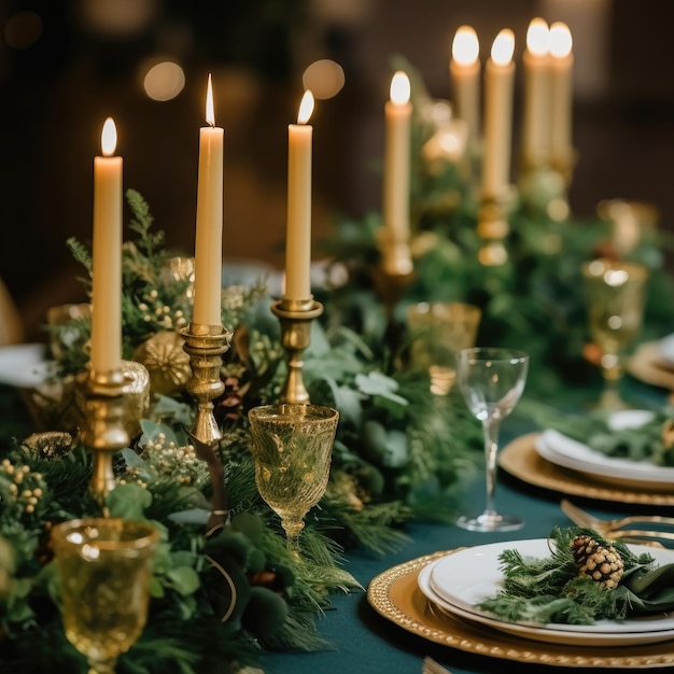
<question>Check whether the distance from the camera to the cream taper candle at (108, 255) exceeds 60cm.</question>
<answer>yes</answer>
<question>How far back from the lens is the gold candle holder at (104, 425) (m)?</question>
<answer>1.473m</answer>
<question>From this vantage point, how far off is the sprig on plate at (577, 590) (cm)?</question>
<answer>153.3cm</answer>
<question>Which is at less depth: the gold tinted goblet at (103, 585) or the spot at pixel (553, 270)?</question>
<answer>the gold tinted goblet at (103, 585)</answer>
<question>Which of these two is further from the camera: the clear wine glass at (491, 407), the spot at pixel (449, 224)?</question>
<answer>the spot at pixel (449, 224)</answer>
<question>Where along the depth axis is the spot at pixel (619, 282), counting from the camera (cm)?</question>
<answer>246.5cm</answer>
